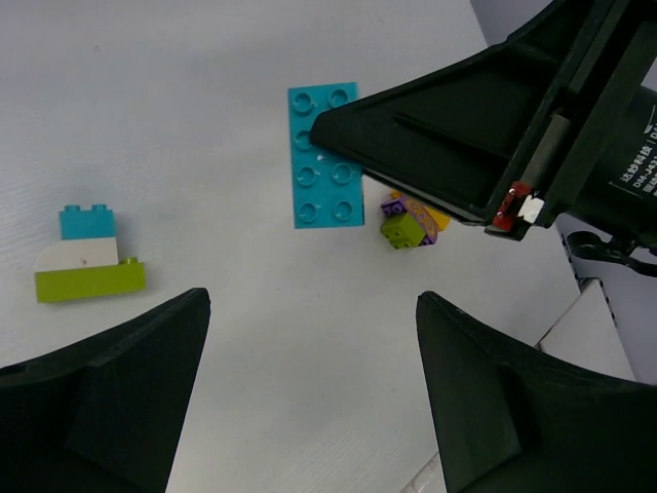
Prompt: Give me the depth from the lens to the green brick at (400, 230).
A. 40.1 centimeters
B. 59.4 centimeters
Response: A. 40.1 centimeters

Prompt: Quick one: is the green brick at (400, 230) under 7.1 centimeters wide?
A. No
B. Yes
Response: B. Yes

